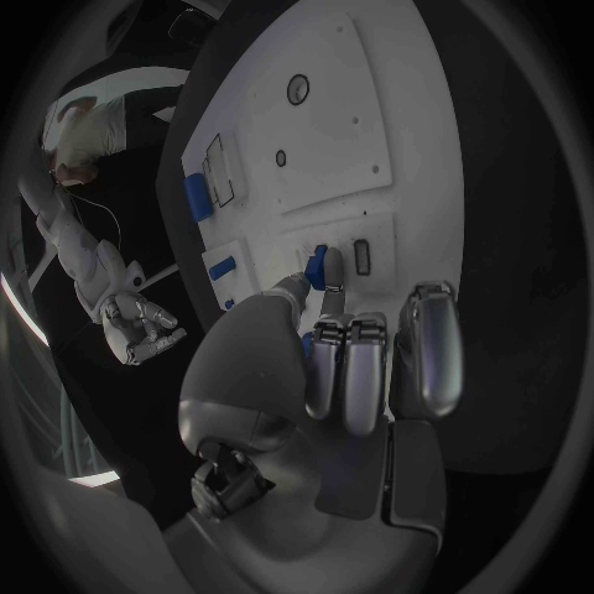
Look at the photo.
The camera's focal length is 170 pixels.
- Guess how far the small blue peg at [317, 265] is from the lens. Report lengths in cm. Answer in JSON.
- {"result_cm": 14}
